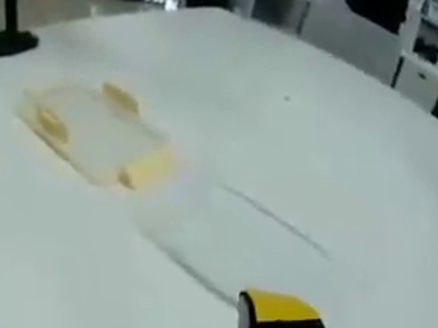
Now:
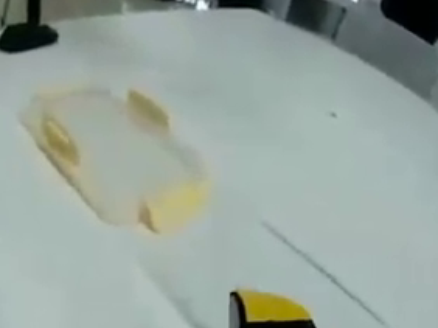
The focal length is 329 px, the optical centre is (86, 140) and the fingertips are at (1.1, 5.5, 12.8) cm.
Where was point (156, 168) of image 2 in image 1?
[131, 144]
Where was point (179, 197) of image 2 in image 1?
[152, 165]
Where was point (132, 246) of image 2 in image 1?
[118, 204]
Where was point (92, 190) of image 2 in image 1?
[80, 160]
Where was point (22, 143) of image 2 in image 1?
[16, 131]
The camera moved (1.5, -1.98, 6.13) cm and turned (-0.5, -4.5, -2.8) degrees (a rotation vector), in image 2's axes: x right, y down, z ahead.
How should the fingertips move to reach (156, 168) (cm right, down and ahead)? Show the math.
In image 1: (131, 144)
Lens distortion: small
With the camera's turn undone = (131, 144) rotated by (0.5, 4.5, 2.8) degrees = (157, 144)
Shift in y = 144 − 168 = -24 px
Pixels from centre = 144 − 140 = 4 px
Depth = (focal length × move down − pixels from centre × move ahead) / shift = (329 × (-1.98) − 4 × 6.13) / (-24) = (-651.42 − 24.52) / (-24) = -675.94 / (-24) = 28.2 cm
Right of the camera = (x − centre x) × depth / focal length = (156 − 86) × 28.2 / 329 = 6.0 cm
Down from the camera = (y − centre y) × depth / focal length = (168 − 140) × 28.2 / 329 = 2.4 cm
Offset = (right, down, depth) − fingertips = (6.0, 2.4, 28.2) − (1.1, 5.5, 12.8) = (4.9, -3.1, 15.4) cm
Between the fingers? no
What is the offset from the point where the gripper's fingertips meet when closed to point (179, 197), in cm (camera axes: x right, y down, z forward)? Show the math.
In image 1: (152, 165)
Lens distortion: small
With the camera's turn undone = (152, 165) rotated by (0.5, 4.5, 2.8) degrees = (178, 166)
Shift in y = 166 − 197 = -31 px
Pixels from centre = 166 − 140 = 26 px
Depth = (focal length × move down − pixels from centre × move ahead) / shift = (329 × (-1.98) − 26 × 6.13) / (-31) = (-651.42 − 159.38) / (-31) = -810.8 / (-31) = 26.2 cm
Right of the camera ≈ 7.7 cm
Down from the camera ≈ 4.7 cm
Offset = (right, down, depth) − fingertips = (7.7, 4.7, 26.2) − (1.1, 5.5, 12.8) = (6.6, -0.8, 13.4) cm
Between the fingers? no
